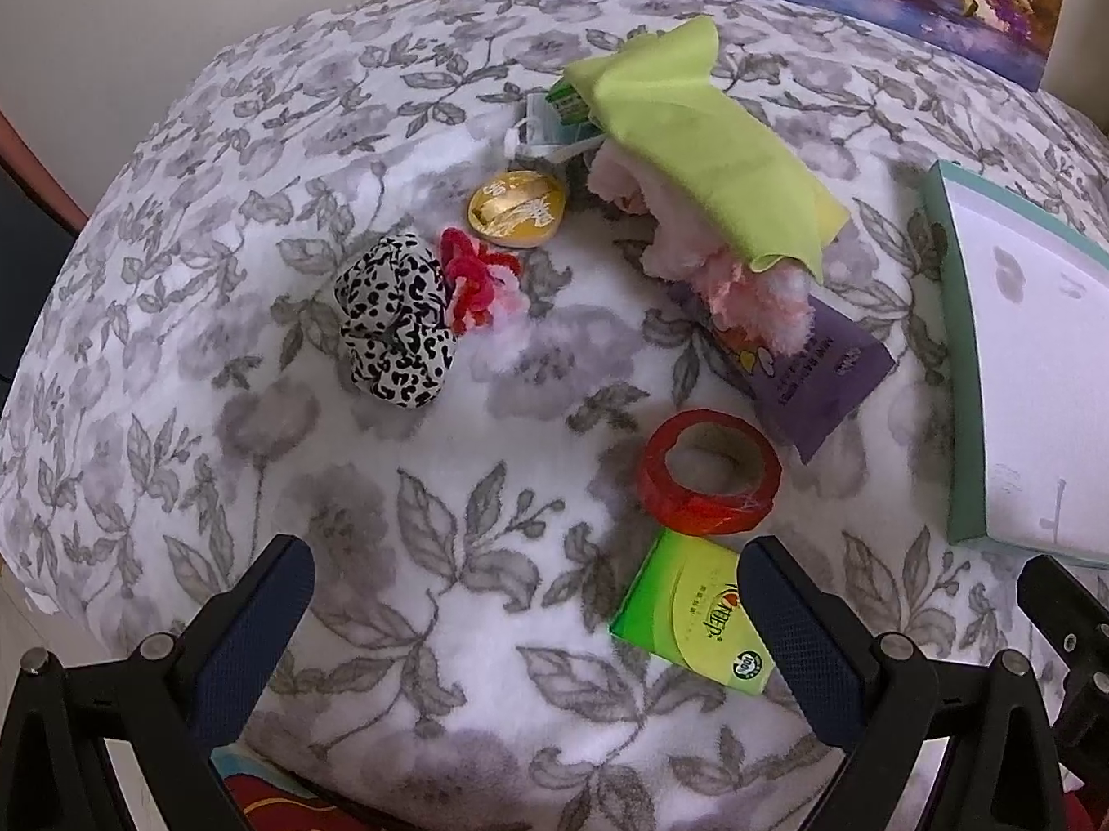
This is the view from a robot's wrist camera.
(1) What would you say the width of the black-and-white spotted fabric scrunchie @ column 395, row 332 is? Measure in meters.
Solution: ~0.049m
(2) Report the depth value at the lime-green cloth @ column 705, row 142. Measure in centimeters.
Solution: ~15.4cm
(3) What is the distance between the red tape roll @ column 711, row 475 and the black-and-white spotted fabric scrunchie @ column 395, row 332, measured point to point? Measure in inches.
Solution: ~5.9in
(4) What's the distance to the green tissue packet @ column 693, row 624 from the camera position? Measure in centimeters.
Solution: ~15.8cm
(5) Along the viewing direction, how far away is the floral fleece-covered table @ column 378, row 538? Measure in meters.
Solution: ~0.214m
